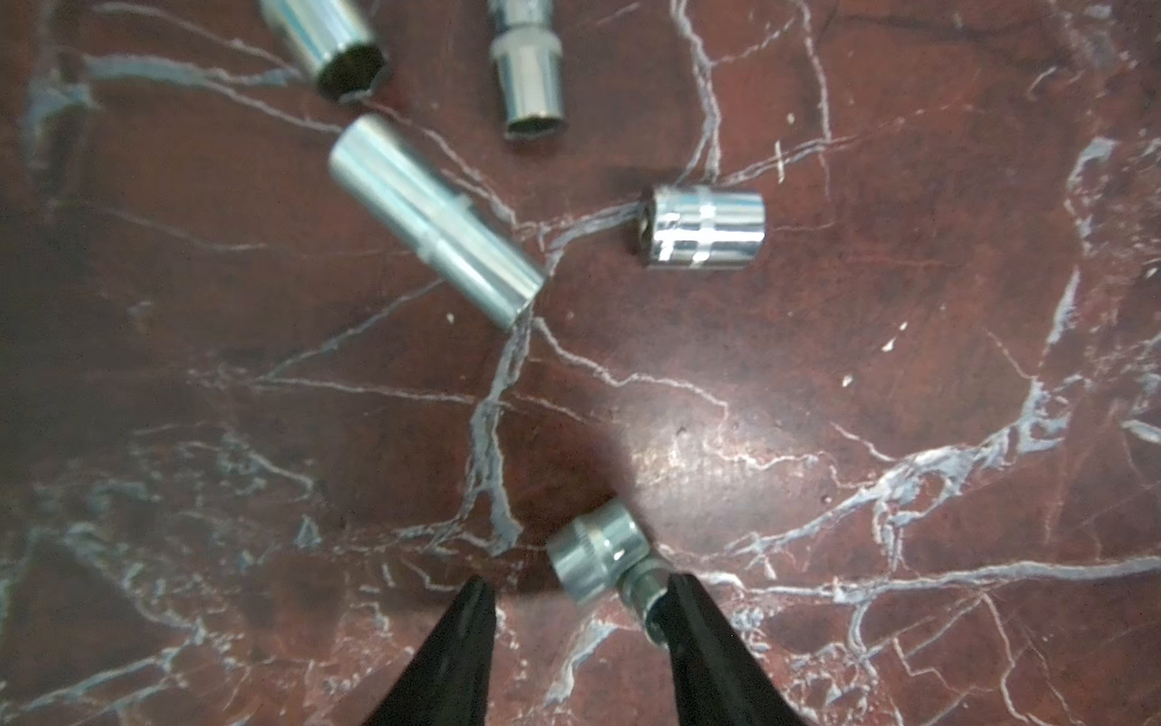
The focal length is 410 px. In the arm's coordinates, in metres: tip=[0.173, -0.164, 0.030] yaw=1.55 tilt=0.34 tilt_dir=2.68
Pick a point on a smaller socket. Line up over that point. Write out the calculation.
Smaller socket: at (602, 542)
Spot straight below the gripper: (575, 576)
Error right in the image ~ 0.007 m
Error up in the image ~ 0.006 m
Image right, in the arm's axes = (cos(yaw), sin(yaw)) = (cos(1.55), sin(1.55)) = (0.021, 1.000)
Image up, in the arm's axes = (-sin(yaw), cos(yaw)) = (-1.000, 0.021)
Move = error right * image right + error up * image up = 0.007 * (0.021, 1.000) + 0.006 * (-1.000, 0.021) = (-0.006, 0.007) m
Target = tip + move = (0.173, -0.164) + (-0.006, 0.007) = (0.167, -0.157) m
Length of the move = sqrt((-0.006)**2 + 0.007**2) = 0.009 m
Lined up already (within 0.02 m)? 0.009 < 0.02, so yes
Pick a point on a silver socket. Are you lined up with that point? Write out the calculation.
Silver socket: at (381, 170)
Spot straight below the gripper: (575, 576)
Error right in the image ~ -0.039 m
Error up in the image ~ 0.087 m
Image right, in the arm's axes = (cos(yaw), sin(yaw)) = (cos(1.55), sin(1.55)) = (0.021, 1.000)
Image up, in the arm's axes = (-sin(yaw), cos(yaw)) = (-1.000, 0.021)
Move = error right * image right + error up * image up = -0.039 * (0.021, 1.000) + 0.087 * (-1.000, 0.021) = (-0.088, -0.037) m
Target = tip + move = (0.173, -0.164) + (-0.088, -0.037) = (0.085, -0.201) m
Length of the move = sqrt((-0.088)**2 + (-0.037)**2) = 0.095 m
Lined up (within 0.02 m)? 0.095 >= 0.02, so no
